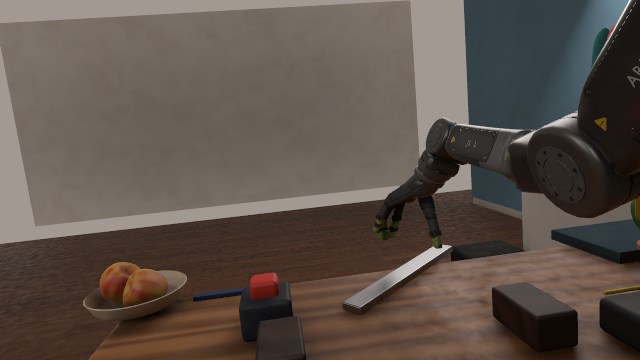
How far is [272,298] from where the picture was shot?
0.57 metres

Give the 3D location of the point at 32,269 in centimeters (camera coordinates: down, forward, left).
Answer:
(89.5, 372.9, 287.6)

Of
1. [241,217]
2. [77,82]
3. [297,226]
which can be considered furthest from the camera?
[77,82]

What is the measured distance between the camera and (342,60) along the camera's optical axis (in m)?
6.41

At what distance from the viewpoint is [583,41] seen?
2900 millimetres

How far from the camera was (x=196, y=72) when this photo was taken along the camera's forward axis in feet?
20.16

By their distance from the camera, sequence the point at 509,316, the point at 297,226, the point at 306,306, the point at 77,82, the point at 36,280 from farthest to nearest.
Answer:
the point at 77,82
the point at 297,226
the point at 36,280
the point at 306,306
the point at 509,316

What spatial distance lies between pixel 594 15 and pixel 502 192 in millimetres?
1947

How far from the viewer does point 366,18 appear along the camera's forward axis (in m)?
6.38

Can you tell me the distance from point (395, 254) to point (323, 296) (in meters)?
2.59

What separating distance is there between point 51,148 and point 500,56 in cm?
661.6

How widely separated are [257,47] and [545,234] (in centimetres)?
534.7

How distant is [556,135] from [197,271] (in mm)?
3257

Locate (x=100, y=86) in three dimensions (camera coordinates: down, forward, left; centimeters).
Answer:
(-150.3, 599.0, 352.8)

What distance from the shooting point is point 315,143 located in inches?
256.55

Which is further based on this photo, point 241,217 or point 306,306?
point 241,217

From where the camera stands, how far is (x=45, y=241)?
4.93m

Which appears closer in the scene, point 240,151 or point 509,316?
point 509,316

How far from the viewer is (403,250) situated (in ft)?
10.69

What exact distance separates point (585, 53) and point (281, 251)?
3017 mm

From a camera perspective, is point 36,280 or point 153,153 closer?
point 36,280

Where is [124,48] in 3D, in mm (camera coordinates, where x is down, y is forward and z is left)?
(-2106, 5970, 3131)

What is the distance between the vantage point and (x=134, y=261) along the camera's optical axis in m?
3.68
